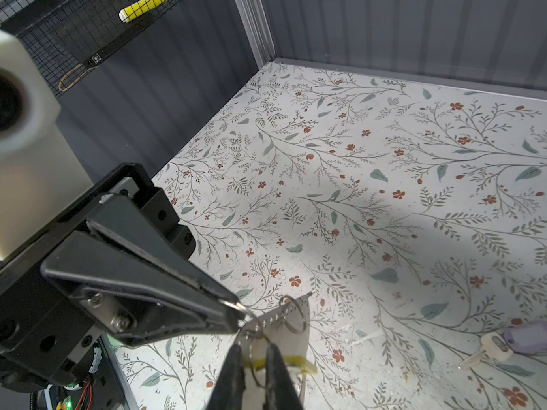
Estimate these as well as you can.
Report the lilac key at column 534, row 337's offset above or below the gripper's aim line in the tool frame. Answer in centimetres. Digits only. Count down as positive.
13.9
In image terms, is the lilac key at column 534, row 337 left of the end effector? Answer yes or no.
no
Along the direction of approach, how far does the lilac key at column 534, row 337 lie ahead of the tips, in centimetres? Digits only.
12.5
